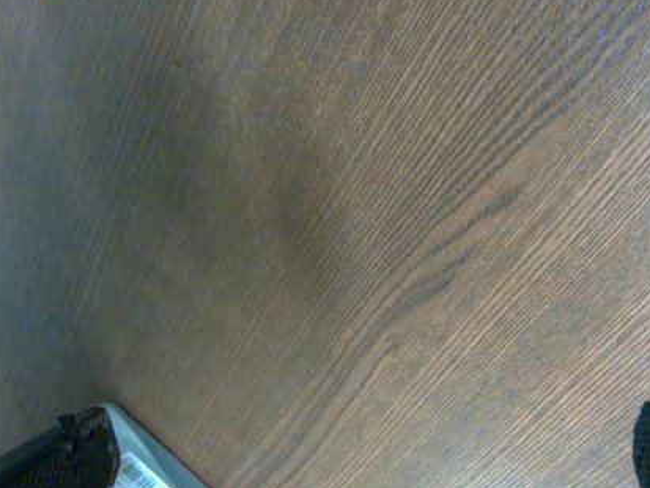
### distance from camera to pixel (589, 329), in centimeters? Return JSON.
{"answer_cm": 21.9}

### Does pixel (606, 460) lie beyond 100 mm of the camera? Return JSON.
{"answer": true}

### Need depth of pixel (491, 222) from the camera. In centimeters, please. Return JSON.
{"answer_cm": 22.7}

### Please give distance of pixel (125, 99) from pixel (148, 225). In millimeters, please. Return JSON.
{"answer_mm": 73}

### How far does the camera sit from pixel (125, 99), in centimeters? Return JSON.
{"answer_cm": 30.0}

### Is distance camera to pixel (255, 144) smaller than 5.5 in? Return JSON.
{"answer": false}

